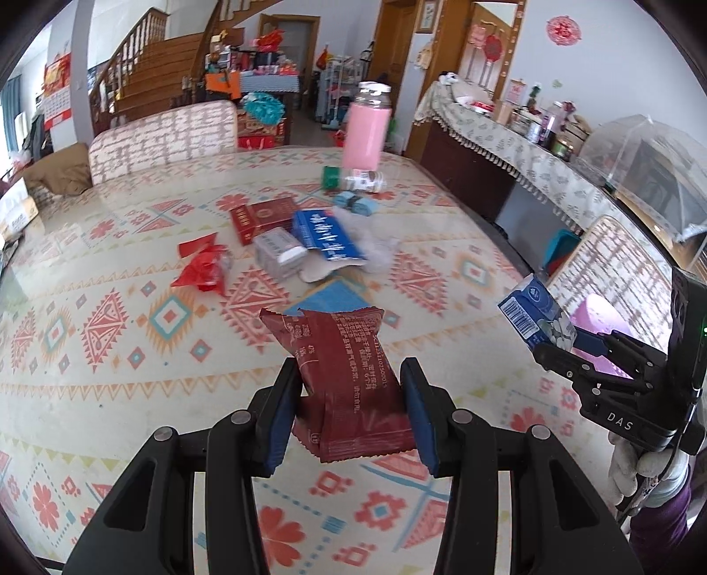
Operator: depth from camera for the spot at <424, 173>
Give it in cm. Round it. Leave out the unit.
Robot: 56
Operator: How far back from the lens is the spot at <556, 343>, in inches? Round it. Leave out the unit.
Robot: 6
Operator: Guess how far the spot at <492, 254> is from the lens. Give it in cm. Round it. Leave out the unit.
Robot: 38
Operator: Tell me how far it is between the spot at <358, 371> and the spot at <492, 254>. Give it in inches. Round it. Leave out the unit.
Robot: 14
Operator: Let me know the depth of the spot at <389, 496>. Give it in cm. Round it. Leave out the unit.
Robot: 16
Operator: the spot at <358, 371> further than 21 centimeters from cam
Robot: No.
